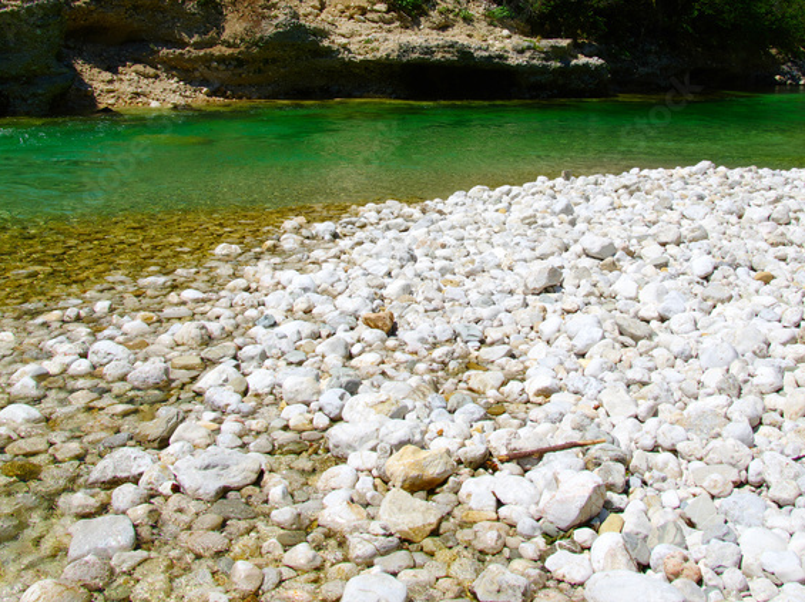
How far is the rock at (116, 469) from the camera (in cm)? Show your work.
Opposite edges: (89, 474), (153, 462)
Physical size: about 26.0 cm
Size in pixels = sqrt((153 - 89)^2 + (474 - 462)^2) = 65 px
Focal length: about 720 px
Distance = focal length * physical size / size in pixels = 720 * 26.0 / 65 = 288.0 cm
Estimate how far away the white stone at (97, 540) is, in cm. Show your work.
Opposite edges: (71, 539), (136, 536)
Physical size: about 22.7 cm
Size in pixels = sqrt((136 - 71)^2 + (539 - 536)^2) = 65 px
Distance = focal length * physical size / size in pixels = 720 * 22.7 / 65 = 251.4 cm
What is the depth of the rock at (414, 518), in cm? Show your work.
Opposite edges: (381, 503), (436, 527)
Physical size: about 22.6 cm
Size in pixels = sqrt((436 - 381)^2 + (527 - 503)^2) = 60 px
Distance = focal length * physical size / size in pixels = 720 * 22.6 / 60 = 271.2 cm
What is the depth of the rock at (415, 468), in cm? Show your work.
Opposite edges: (384, 468), (454, 468)
Physical size: about 28.1 cm
Size in pixels = 454 - 384 = 70 px
Distance = focal length * physical size / size in pixels = 720 * 28.1 / 70 = 289.0 cm
